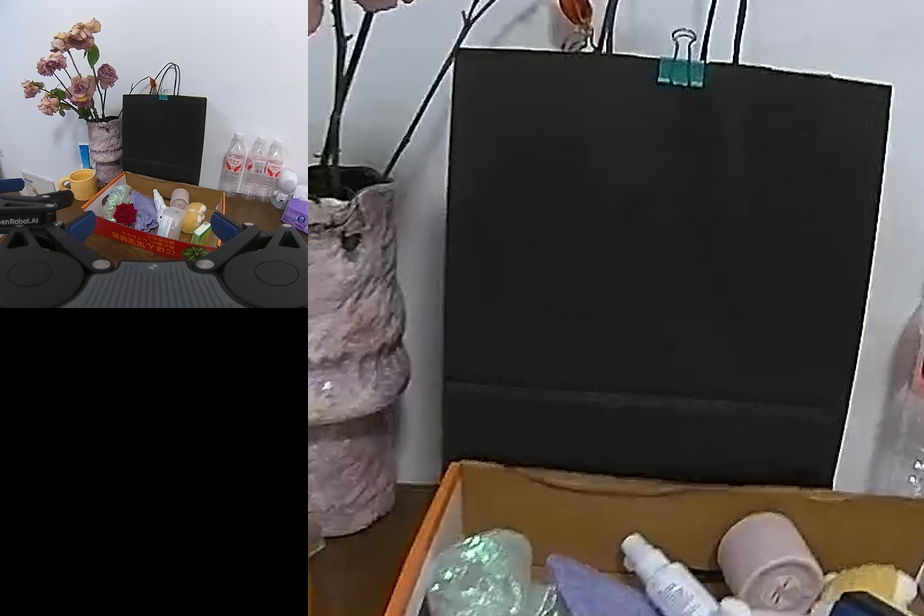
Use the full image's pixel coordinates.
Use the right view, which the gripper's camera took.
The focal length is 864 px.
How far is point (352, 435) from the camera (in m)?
0.58
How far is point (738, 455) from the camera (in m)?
0.54
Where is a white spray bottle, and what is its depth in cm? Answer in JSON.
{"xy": [671, 595], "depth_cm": 49.3}
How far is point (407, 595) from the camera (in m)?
0.42
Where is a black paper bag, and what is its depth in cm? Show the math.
Position in the image: (656, 272)
Edges: (444, 248), (867, 287)
Size in the image = √((867 − 444)² + (287 − 248)²) = 425 px
Actual size ≈ 25.5 cm
Distance from the camera = focal length × actual size ÷ size in the image = 864 × 25.5 ÷ 425 = 51.8 cm
